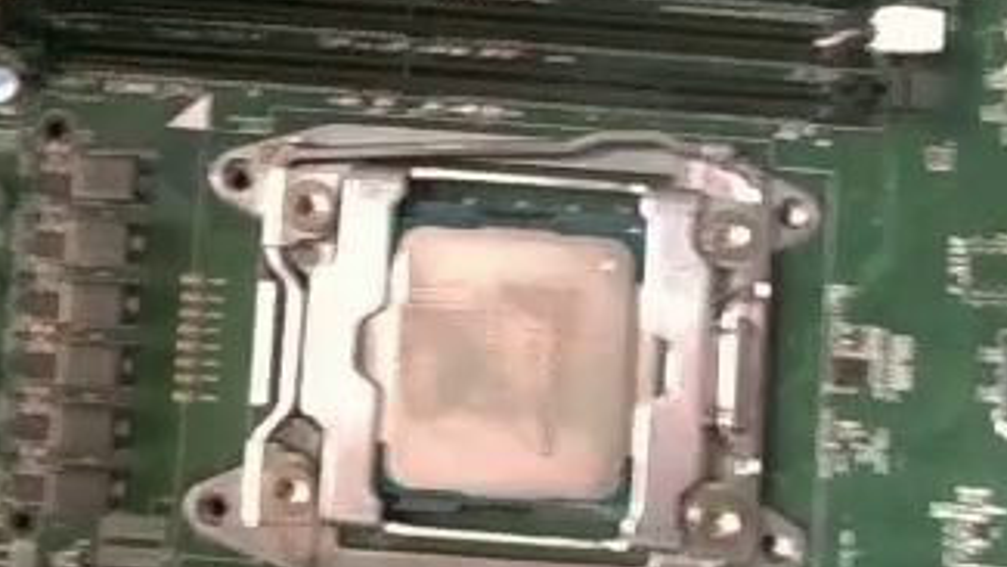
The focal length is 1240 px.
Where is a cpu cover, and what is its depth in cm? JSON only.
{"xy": [299, 357], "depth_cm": 20.2}
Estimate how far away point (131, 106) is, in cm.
21.0
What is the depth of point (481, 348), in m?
0.199
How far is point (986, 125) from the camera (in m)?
0.211
